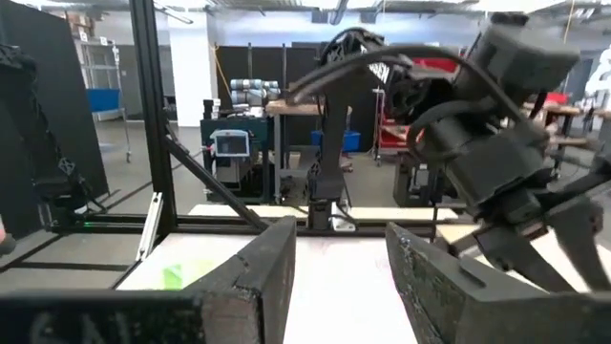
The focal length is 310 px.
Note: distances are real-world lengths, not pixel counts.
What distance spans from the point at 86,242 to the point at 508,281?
9.337ft

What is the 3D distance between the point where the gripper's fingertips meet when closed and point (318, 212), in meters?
0.613

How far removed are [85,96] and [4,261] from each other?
157.3 cm

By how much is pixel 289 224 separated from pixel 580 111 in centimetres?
377.6

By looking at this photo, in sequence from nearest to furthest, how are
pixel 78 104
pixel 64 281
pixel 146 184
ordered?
pixel 64 281
pixel 78 104
pixel 146 184

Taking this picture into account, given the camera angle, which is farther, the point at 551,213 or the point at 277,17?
the point at 277,17

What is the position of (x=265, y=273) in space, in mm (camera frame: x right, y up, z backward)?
(-9, -21, -66)

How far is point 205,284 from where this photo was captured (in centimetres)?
6.1

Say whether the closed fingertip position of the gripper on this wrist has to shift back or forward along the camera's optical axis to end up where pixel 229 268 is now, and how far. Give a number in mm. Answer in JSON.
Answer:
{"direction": "back", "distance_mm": 41}

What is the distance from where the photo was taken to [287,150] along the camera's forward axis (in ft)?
10.228

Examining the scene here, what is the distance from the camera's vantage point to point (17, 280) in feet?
6.036

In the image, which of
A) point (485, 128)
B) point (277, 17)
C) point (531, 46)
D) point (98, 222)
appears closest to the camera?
point (531, 46)

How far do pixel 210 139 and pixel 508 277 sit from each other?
108.42 inches

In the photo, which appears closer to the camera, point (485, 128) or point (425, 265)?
point (425, 265)

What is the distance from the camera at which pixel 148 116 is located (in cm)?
63.4

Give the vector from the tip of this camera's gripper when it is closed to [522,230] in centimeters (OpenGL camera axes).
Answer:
(15.5, -2.5, -12.6)

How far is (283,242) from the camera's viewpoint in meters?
0.083

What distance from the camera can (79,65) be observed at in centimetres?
281.4

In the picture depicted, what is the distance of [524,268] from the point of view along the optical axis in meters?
0.223

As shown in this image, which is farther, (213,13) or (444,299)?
(213,13)

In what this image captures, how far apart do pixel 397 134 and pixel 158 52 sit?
2895 millimetres

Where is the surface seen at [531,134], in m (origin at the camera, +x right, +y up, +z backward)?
(0.167, 0.029, -0.227)

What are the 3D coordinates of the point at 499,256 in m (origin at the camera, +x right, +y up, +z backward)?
(0.149, -0.064, -0.236)

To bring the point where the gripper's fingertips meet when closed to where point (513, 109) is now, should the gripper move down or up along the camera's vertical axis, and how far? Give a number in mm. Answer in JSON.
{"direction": "up", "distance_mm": 68}

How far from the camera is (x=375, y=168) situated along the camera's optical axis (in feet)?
13.275

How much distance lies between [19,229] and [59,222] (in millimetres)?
2164

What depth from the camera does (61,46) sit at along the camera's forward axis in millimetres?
2598
